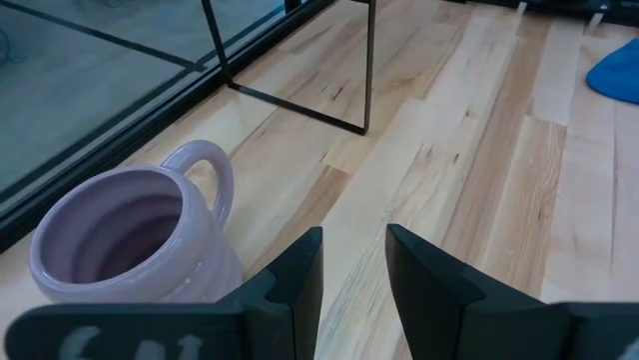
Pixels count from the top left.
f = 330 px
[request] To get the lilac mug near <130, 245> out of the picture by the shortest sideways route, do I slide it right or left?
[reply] left
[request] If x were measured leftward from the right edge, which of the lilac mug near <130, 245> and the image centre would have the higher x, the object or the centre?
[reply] the object
